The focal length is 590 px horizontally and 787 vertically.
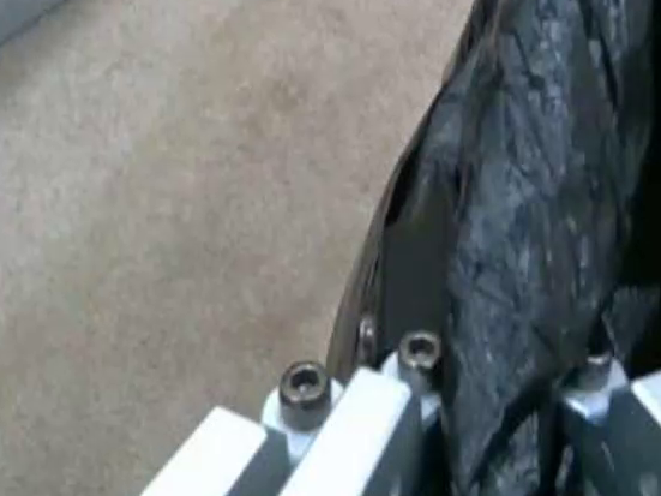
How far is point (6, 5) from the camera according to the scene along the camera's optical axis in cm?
53.2

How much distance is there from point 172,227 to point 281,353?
0.395ft

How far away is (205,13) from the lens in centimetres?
58.6

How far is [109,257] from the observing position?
0.478 meters

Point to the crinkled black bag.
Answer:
[533, 175]

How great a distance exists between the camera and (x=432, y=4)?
61.6 centimetres

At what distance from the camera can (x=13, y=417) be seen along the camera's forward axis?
42.7 cm

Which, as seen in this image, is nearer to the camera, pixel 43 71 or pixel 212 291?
pixel 212 291

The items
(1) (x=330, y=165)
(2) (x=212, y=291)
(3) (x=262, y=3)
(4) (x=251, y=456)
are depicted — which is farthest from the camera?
(3) (x=262, y=3)

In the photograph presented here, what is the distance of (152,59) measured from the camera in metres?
0.558

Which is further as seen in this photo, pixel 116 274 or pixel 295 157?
pixel 295 157

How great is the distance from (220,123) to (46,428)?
22.5 cm

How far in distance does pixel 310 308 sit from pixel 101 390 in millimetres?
152

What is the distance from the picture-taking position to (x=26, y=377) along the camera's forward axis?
43.8cm

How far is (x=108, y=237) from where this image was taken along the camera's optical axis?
48.4 cm

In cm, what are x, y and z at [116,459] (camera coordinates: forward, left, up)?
(42.0, 14.1, -10.5)

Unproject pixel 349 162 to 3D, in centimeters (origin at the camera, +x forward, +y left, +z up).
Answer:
(52.8, -1.9, 5.8)

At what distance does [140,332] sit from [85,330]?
3.8 cm
